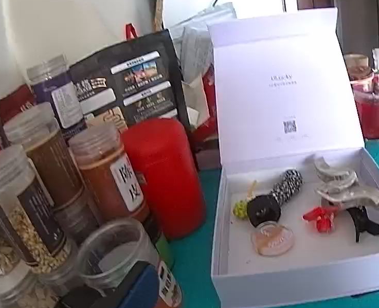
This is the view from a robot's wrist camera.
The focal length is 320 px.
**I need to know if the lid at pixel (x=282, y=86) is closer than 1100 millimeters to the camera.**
Yep

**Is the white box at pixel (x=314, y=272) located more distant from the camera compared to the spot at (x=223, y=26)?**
Nope

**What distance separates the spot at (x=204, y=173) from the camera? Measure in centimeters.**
58.3 centimeters

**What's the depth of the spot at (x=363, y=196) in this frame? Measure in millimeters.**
341 millimeters

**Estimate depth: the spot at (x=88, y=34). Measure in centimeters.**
66.1 centimeters

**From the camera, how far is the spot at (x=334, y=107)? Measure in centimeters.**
45.4 centimeters

